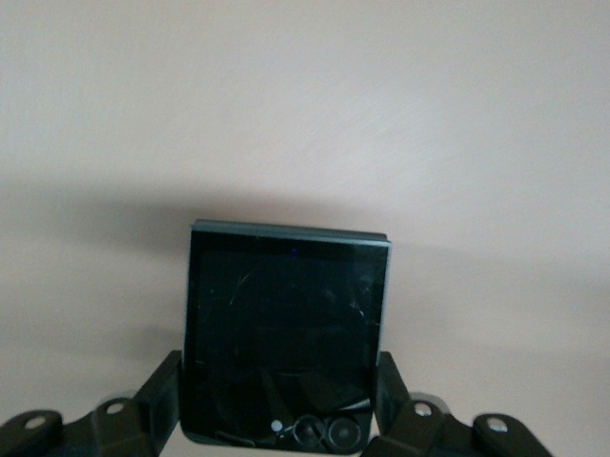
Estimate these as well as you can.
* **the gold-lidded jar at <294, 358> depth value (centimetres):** not in frame
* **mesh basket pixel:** not in view
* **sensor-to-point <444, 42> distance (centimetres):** 18.7
